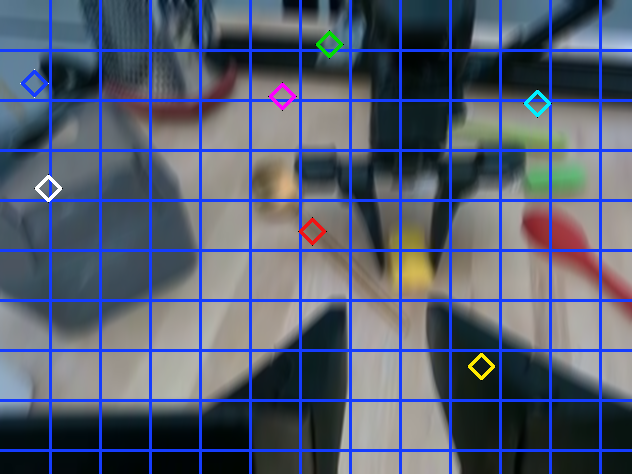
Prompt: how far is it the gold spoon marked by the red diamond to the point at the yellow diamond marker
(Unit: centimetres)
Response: My estimate is 31 cm.

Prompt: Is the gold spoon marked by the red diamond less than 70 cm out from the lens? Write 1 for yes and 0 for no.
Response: 1

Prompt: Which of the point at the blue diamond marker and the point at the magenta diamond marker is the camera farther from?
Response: The farther one is the point at the blue diamond marker.

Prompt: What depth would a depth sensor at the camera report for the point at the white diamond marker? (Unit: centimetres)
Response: It's roughly 43 cm from the lens.

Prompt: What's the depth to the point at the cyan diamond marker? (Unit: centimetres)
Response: I'd estimate 49 cm.

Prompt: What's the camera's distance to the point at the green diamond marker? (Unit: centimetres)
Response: About 57 cm.

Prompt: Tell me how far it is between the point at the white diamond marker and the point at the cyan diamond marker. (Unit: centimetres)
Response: 54 cm or so.

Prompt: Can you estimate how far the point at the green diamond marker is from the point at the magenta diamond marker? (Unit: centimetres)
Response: That's roughly 11 cm.

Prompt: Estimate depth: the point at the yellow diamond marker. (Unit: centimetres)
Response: Its depth is about 7 cm.

